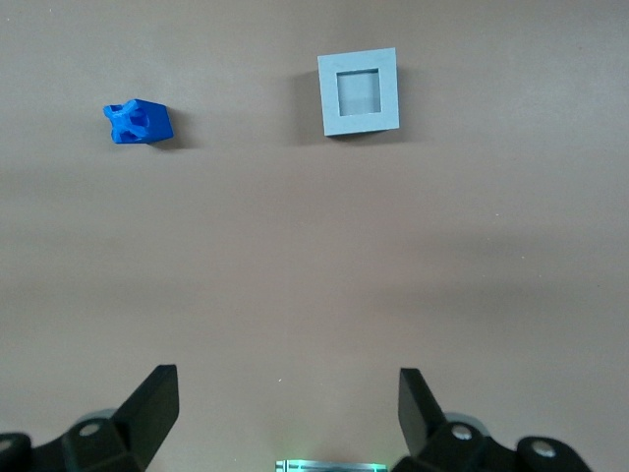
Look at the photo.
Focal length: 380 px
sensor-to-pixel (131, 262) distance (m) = 0.583
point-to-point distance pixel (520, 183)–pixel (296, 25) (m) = 0.381
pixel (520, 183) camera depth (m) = 0.540
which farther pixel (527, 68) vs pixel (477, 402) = pixel (477, 402)
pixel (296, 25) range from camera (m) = 0.499
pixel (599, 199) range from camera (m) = 0.542
